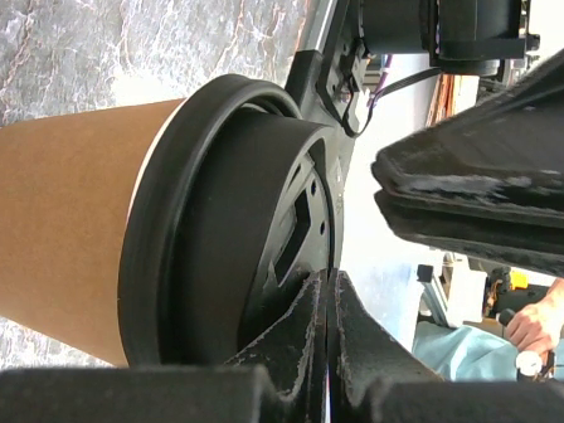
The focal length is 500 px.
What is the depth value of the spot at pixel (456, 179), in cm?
The spot at pixel (456, 179) sits about 7.9 centimeters away.

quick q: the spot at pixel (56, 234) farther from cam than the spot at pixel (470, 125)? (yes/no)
yes

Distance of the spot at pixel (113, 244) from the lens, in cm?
It's 10.7 centimeters away.

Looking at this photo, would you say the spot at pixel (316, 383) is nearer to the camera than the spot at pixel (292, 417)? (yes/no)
no

